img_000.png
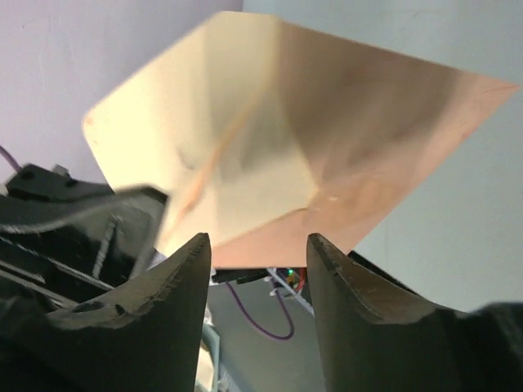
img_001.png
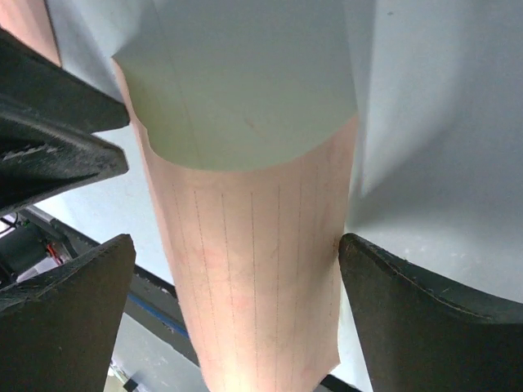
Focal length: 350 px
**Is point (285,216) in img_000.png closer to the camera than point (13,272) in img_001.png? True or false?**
True.

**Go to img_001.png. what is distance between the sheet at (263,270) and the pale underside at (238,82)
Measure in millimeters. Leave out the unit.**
78

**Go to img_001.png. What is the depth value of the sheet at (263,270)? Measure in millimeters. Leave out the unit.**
141

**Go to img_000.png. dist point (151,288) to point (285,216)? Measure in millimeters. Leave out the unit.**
108

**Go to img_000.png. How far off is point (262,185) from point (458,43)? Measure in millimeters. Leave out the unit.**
322

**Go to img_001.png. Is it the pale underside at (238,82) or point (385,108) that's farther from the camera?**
pale underside at (238,82)

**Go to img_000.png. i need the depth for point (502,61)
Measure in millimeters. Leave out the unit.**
334

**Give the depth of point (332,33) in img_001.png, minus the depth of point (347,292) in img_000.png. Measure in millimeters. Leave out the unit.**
30

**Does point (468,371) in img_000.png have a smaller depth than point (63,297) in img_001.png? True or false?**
True.

